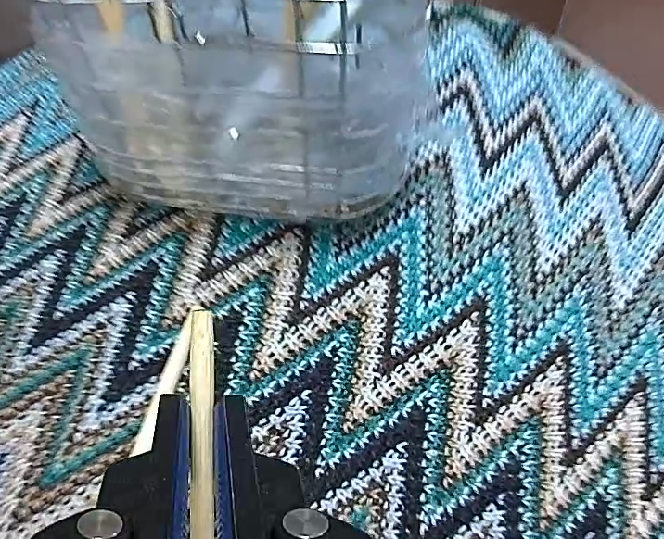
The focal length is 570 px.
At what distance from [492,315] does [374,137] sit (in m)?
0.084

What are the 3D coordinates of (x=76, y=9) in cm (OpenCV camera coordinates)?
(-7.7, -8.4, 15.5)

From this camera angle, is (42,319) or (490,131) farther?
(490,131)

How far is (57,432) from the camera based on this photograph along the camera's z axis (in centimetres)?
18.8

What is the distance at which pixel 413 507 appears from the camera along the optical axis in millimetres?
183

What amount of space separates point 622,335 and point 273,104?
17.0cm

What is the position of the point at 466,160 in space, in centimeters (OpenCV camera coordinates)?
(6.5, -5.1, 26.6)

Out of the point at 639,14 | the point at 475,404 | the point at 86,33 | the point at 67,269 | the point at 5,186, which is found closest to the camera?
the point at 86,33

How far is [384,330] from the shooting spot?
218 millimetres

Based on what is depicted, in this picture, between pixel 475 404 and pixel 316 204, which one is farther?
pixel 316 204

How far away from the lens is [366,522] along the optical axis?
17.9 centimetres

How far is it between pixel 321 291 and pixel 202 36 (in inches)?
4.24

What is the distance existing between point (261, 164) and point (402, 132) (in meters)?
0.055

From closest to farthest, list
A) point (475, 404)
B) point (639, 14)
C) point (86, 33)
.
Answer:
point (86, 33), point (475, 404), point (639, 14)

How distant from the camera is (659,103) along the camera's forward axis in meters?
0.865

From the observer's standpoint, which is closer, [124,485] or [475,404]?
[124,485]

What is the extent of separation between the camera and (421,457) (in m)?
0.193

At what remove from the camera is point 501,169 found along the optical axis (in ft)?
0.866

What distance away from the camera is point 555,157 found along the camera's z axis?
269 mm

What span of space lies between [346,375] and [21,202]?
172 millimetres

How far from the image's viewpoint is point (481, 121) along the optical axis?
0.916ft

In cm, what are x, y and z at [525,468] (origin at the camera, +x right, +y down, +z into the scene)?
(7.3, 7.0, 19.1)

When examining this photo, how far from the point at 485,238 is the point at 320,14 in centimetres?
12.8
